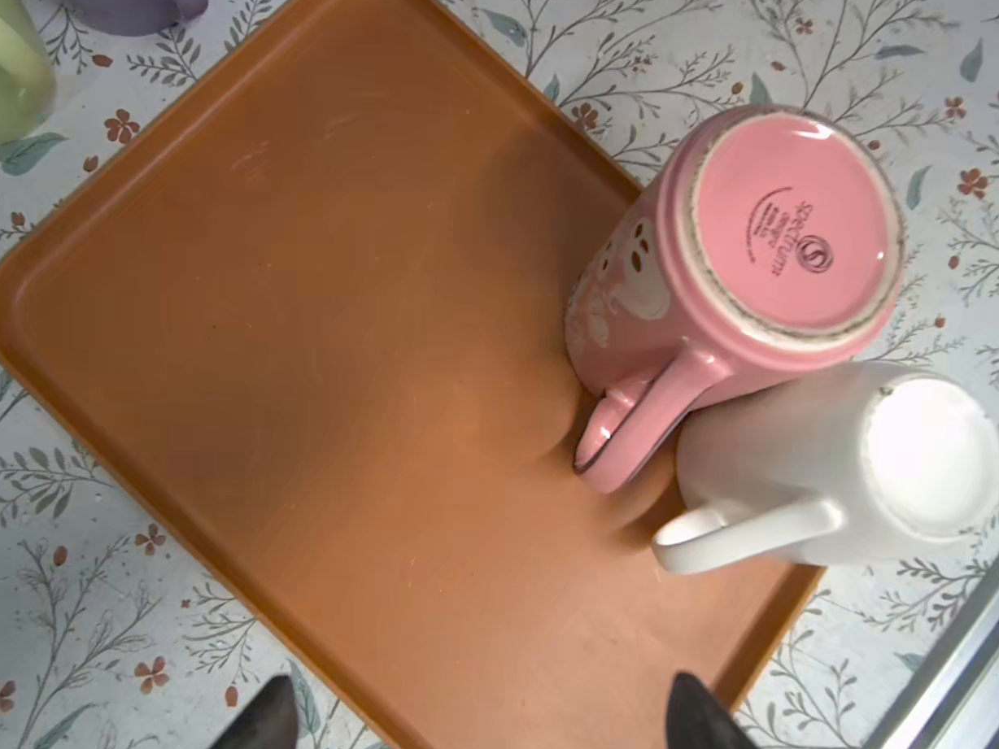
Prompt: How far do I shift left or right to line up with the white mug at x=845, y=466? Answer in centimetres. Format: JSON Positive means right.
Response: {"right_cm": 12.4}

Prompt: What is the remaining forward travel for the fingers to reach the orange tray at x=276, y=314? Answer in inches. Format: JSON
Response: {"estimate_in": 7.7}

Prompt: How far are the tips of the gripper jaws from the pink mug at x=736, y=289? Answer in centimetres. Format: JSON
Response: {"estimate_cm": 13.5}

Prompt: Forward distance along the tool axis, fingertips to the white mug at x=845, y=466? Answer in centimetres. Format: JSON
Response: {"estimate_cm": 9.1}

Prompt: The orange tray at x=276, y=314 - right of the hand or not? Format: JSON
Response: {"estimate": false}

